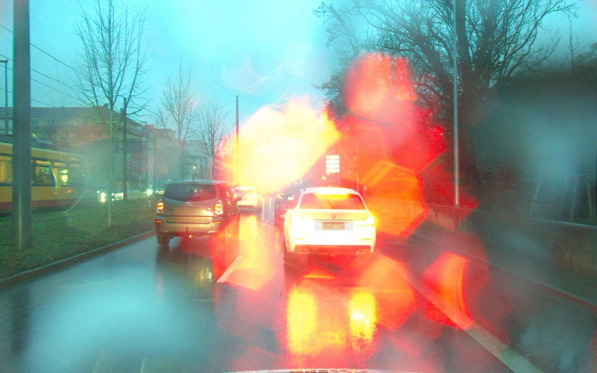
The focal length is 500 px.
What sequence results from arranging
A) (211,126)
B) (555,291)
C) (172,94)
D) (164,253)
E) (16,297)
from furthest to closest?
(211,126) → (172,94) → (164,253) → (555,291) → (16,297)

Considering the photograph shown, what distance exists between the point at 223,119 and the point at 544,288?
29.8 metres

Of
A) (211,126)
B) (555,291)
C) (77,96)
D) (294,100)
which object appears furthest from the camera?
(294,100)

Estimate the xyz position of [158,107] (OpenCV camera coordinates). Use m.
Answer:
(-7.19, -3.60, 24.89)

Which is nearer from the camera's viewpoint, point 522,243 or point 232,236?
point 522,243

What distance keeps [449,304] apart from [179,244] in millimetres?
6772

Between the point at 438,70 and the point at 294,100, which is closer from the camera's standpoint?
the point at 438,70

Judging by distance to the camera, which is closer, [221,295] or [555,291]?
[555,291]

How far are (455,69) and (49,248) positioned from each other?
14.7m

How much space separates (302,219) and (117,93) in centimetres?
932

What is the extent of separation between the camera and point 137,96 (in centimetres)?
1561

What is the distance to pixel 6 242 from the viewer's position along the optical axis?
1212cm

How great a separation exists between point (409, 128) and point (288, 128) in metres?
38.6

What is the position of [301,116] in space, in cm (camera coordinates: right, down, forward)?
(-25, -850, 6721)

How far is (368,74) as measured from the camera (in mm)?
27163

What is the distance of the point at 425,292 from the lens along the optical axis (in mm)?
7347

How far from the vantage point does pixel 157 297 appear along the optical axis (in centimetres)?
1135

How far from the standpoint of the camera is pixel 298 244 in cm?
918

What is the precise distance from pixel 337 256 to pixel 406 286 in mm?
1342

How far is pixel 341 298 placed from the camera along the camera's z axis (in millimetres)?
9096

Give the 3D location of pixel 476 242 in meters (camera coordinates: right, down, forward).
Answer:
(4.42, 1.43, 12.81)

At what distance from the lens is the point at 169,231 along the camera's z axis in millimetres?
11455

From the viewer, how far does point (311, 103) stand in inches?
2629
